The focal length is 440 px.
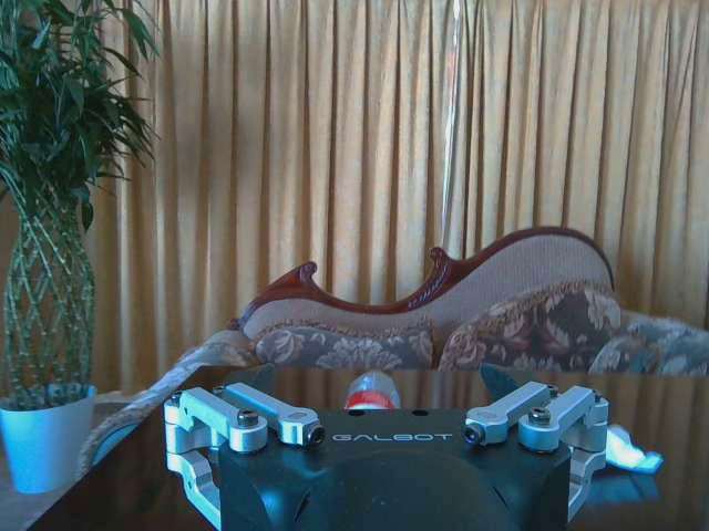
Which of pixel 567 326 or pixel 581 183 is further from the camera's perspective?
pixel 581 183

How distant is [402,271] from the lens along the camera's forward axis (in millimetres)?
2444

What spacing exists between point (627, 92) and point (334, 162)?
169.8 centimetres

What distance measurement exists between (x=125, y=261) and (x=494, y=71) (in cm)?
226.8

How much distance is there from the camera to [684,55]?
7.985 feet

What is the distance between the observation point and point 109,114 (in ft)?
5.453

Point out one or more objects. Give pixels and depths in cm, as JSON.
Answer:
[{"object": "bottle", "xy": [370, 393], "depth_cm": 46.3}]

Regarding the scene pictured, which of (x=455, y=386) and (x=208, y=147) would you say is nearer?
(x=455, y=386)

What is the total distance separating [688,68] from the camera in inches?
96.15

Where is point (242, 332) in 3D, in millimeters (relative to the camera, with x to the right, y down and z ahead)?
(-479, 258, 1841)

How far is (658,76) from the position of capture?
2434 millimetres

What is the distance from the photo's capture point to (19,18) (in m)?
1.619

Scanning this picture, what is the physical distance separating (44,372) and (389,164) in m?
1.860

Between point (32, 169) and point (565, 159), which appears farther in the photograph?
point (565, 159)

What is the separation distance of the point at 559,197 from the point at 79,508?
2.612 meters

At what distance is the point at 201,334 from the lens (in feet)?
8.040

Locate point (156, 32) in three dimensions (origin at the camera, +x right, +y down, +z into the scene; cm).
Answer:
(-103.9, -125.1, 226.1)

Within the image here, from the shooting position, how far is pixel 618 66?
2.415 m
